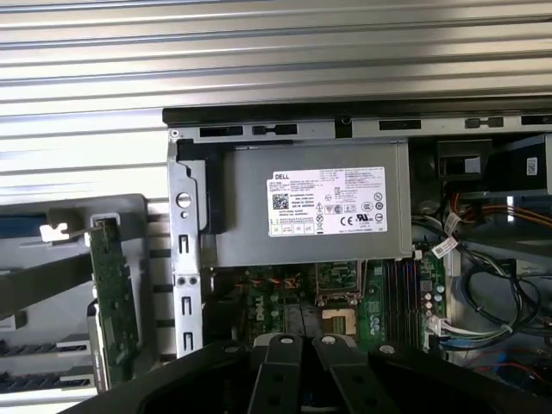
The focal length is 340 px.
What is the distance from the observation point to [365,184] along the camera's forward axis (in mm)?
223

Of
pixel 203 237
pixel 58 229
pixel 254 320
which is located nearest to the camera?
pixel 203 237

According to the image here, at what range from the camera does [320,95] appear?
0.37 m

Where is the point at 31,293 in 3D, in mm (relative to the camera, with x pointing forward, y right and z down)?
(276, -200, 68)

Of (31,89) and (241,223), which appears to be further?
(31,89)

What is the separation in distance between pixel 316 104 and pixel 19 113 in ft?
1.16

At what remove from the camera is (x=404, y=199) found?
0.734 feet

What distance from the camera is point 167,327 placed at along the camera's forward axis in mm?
380

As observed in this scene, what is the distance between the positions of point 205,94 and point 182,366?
331 mm

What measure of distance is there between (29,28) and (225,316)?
38.6 centimetres

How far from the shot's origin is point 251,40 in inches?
14.61

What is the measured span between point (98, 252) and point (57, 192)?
0.409ft

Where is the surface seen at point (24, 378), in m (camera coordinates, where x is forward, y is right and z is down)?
(0.369, -0.276, 0.183)

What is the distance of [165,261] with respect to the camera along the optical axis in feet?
1.24

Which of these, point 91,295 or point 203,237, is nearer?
point 203,237

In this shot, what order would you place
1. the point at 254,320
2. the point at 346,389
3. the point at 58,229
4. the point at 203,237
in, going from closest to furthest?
the point at 346,389, the point at 203,237, the point at 58,229, the point at 254,320

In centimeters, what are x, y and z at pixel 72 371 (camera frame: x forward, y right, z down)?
(36.1, -21.8, 17.2)

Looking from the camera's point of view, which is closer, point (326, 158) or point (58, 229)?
point (326, 158)

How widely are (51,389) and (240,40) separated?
0.44 metres

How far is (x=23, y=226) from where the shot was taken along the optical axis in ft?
1.01

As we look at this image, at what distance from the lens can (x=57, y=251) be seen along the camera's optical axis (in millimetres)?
369

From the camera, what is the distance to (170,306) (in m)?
0.38

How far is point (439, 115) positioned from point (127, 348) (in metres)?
0.34
